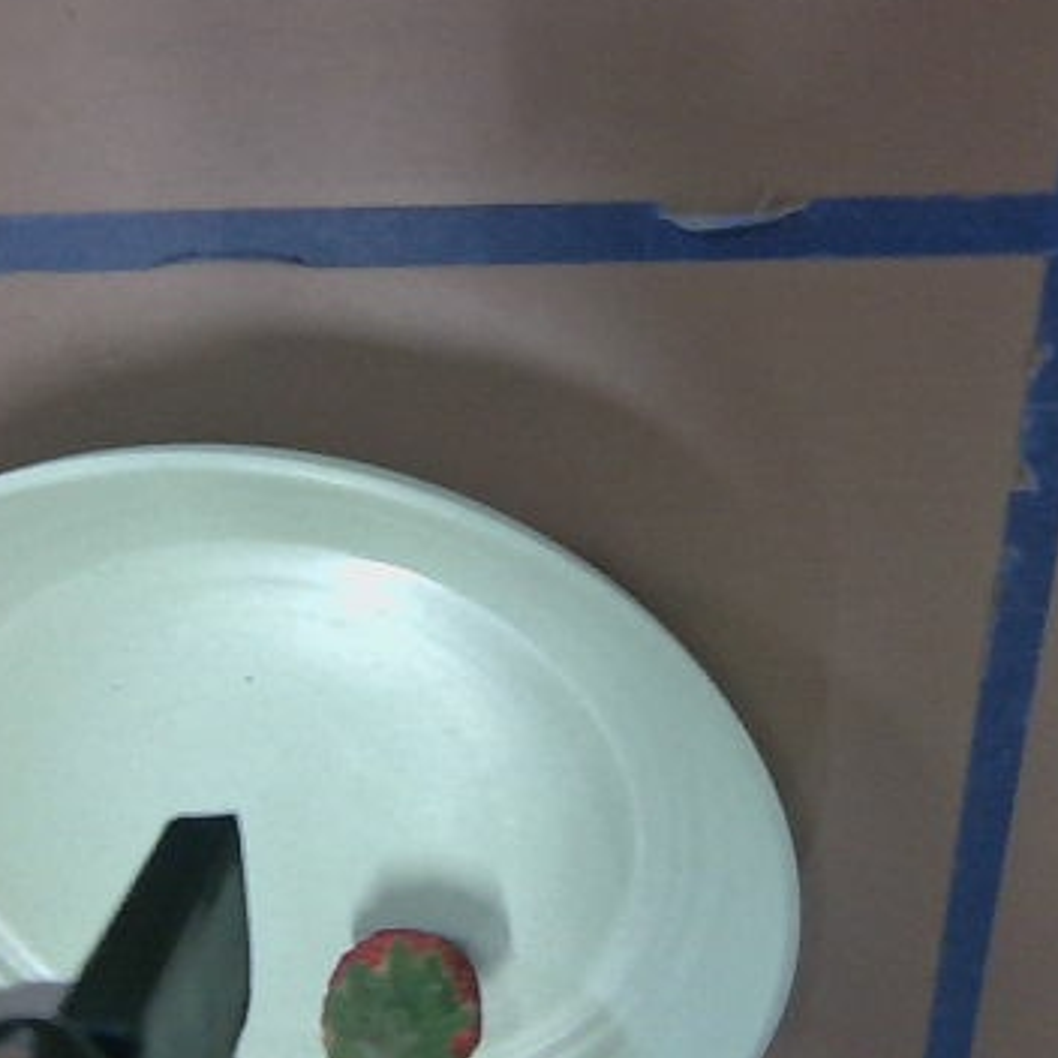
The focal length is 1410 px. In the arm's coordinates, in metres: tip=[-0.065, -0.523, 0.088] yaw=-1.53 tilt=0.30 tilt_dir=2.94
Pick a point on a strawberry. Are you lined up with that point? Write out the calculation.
Strawberry: at (401, 1002)
Spot straight below the gripper: (676, 479)
Gap right in the picture ≈ -0.050 m
Gap up in the picture ≈ -0.101 m
Picture right, in the arm's axes = (cos(yaw), sin(yaw)) = (cos(-1.53), sin(-1.53)) = (0.041, -0.999)
Picture up, in the arm's axes = (-sin(yaw), cos(yaw)) = (0.999, 0.041)
Move = gap right × picture right + gap up × picture up = -0.050 × (0.041, -0.999) + (-0.101) × (0.999, 0.041) = (-0.103, 0.046) m
Target = tip + move = (-0.065, -0.523) + (-0.103, 0.046) = (-0.168, -0.477) m
Length of the move = √((-0.103)² + 0.046²) = 0.113 m
Lined up (within 0.02 m)? 0.113 ≥ 0.02, so no
